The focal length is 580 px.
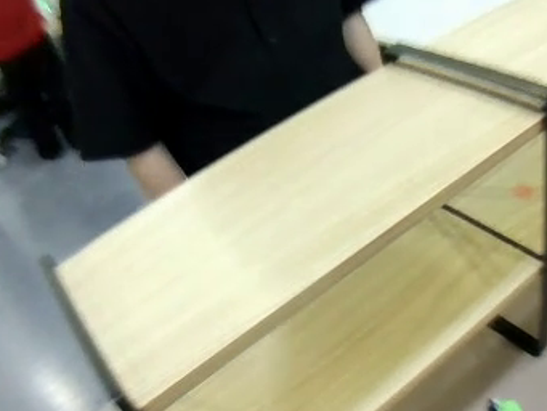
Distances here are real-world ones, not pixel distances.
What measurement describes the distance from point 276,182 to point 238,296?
0.408ft

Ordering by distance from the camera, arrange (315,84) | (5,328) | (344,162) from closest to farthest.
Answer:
(344,162) → (315,84) → (5,328)

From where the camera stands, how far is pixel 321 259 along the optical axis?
0.39 metres

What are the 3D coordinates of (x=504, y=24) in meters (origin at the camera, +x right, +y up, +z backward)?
(0.260, 0.214, -0.615)

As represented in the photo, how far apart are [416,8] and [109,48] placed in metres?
1.19

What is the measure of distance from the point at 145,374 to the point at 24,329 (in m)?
2.27

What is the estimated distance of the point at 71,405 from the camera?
1931mm

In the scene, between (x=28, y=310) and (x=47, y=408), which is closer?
(x=47, y=408)

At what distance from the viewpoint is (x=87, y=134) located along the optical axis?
0.73 metres

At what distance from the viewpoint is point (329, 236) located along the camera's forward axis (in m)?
0.41

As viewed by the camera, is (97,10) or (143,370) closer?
(143,370)

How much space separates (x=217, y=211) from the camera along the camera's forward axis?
469 mm

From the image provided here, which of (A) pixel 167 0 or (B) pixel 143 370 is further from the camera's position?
(A) pixel 167 0

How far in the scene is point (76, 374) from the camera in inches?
80.54

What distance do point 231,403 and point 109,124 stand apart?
15.08 inches

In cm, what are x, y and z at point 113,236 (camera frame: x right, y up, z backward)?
(-13.6, -2.4, -48.1)

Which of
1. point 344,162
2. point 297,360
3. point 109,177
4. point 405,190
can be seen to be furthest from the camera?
point 109,177

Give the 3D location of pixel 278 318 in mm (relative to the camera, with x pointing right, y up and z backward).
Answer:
(3, -73, -371)

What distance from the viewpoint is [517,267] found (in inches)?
22.19

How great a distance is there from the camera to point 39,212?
122.53 inches

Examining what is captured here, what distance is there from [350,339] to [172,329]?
0.767 ft

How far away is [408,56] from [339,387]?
0.33 meters

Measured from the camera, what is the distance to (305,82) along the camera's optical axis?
31.16 inches
